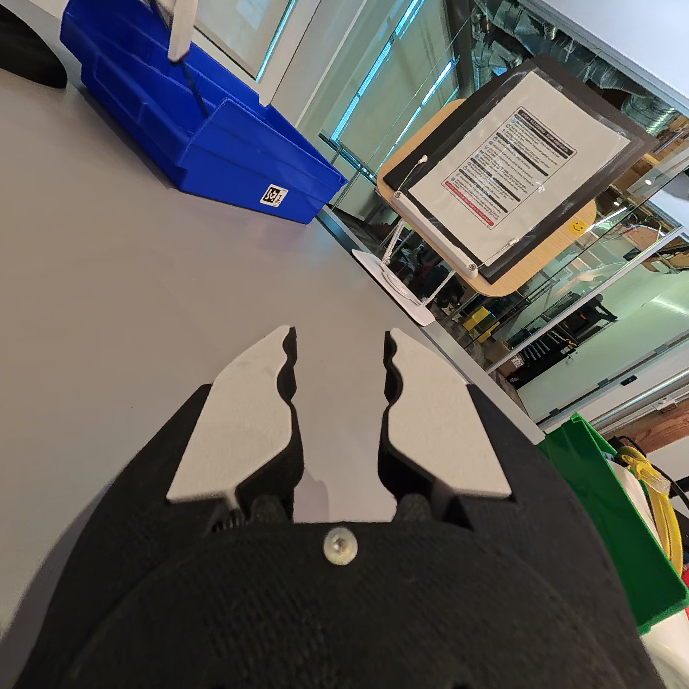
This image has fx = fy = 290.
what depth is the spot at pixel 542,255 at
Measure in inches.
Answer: 19.3 in.
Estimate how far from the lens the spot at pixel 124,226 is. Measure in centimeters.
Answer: 21.6 cm.
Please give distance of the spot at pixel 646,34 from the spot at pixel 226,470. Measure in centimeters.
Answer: 339.2 cm.
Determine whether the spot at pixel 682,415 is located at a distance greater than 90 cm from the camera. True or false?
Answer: True.
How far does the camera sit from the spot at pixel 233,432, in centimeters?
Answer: 7.6 cm.
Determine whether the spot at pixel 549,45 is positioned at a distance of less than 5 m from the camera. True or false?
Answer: True.
